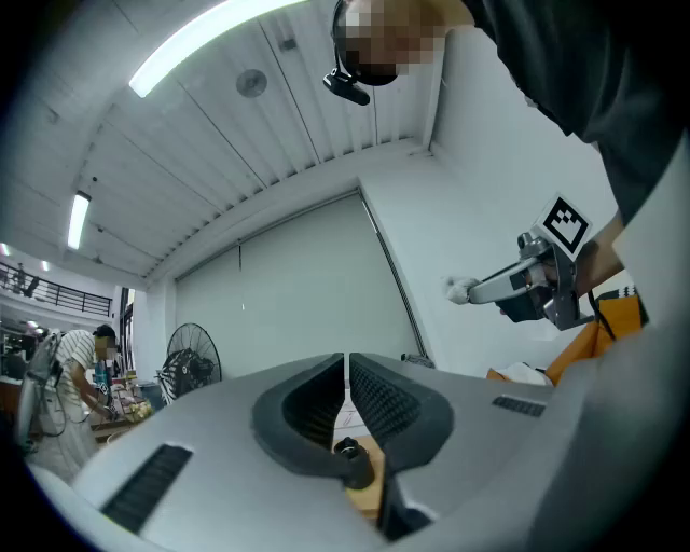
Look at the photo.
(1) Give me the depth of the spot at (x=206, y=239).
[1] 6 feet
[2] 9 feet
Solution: [1]
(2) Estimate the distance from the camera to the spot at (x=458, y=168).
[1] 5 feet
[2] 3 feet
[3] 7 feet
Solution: [1]
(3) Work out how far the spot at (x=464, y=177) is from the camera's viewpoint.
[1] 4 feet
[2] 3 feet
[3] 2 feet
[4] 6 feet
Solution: [1]
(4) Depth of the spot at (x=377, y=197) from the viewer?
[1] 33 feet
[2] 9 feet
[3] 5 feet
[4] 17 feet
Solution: [3]
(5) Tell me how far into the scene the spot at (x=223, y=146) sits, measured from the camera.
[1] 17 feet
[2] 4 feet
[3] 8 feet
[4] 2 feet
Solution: [2]
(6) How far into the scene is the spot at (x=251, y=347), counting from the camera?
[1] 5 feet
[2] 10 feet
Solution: [1]
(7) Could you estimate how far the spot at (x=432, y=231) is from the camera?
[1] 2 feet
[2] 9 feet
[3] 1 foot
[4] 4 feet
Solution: [4]
